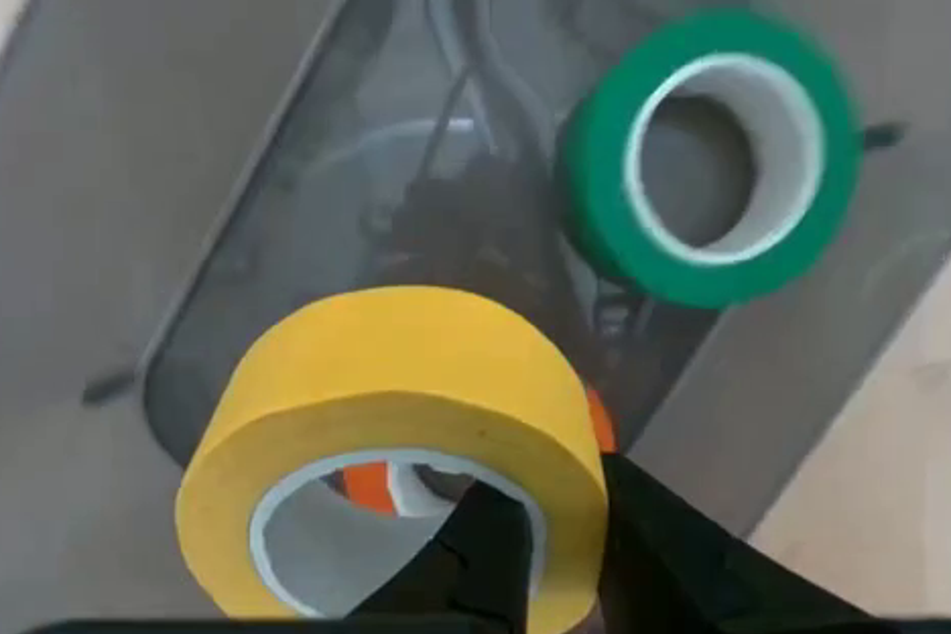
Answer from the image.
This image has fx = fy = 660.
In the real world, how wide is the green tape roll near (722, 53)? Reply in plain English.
roughly 0.062 metres
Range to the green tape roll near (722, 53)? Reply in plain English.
Around 0.135 metres.
